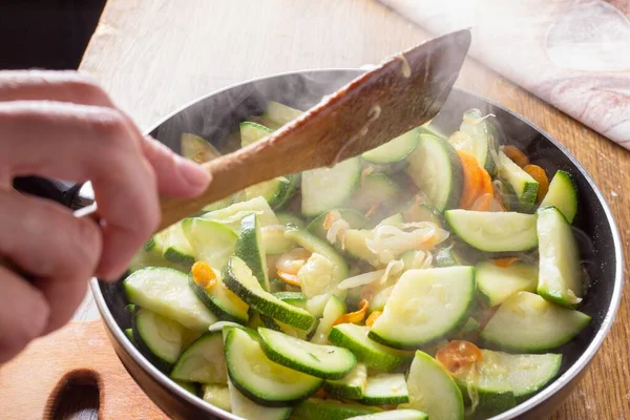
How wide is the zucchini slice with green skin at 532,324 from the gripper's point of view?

3.1 cm

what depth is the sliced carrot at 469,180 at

56.0 cm

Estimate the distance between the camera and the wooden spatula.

47.0 cm

